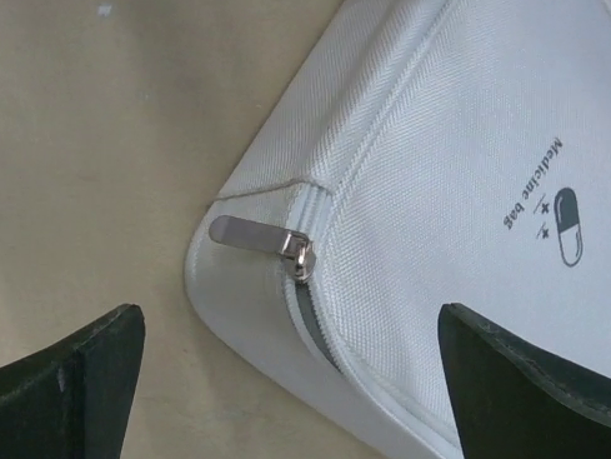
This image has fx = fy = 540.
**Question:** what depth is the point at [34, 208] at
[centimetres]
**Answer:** 21 cm

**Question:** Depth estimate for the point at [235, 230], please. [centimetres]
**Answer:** 19 cm

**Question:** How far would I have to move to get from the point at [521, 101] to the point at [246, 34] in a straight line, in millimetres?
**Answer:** 135 mm

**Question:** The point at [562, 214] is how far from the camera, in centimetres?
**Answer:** 26 cm

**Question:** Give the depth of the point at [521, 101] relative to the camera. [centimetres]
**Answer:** 25 cm

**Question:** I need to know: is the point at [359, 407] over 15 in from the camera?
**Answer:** No

